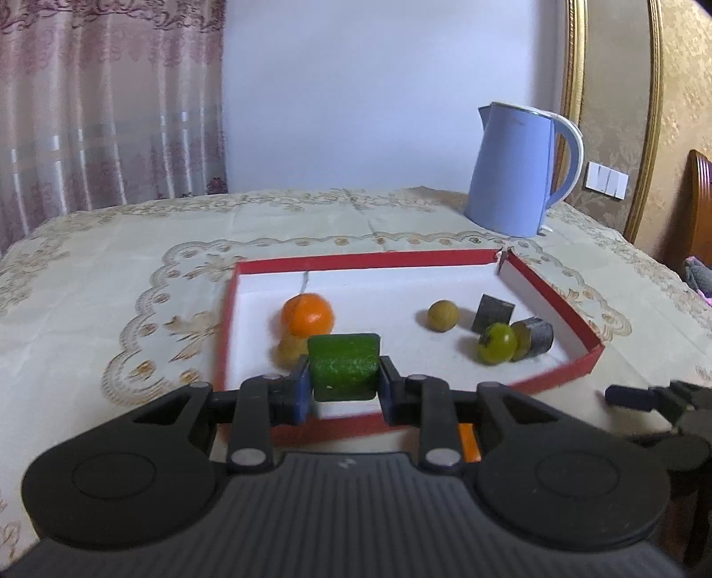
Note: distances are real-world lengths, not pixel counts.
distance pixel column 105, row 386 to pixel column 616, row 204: 131.0 cm
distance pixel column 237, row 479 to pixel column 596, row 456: 7.4 cm
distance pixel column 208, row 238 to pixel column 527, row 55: 109.6 cm
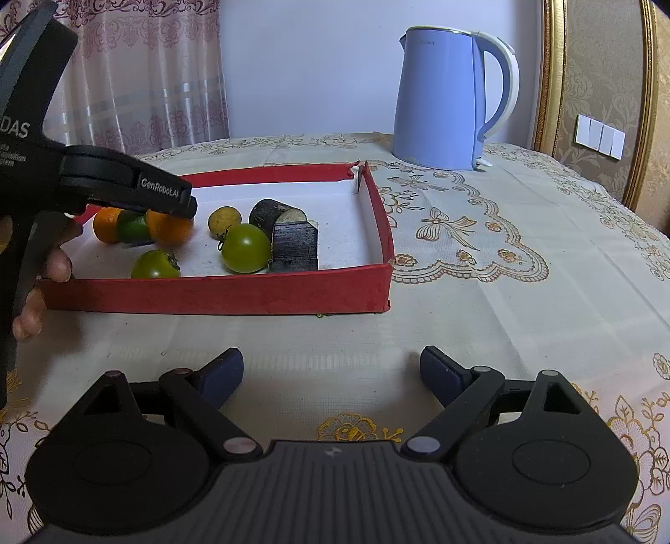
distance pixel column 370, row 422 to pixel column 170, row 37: 138.3 cm
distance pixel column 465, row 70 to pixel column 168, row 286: 45.7 cm
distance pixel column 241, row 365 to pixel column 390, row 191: 27.4 cm
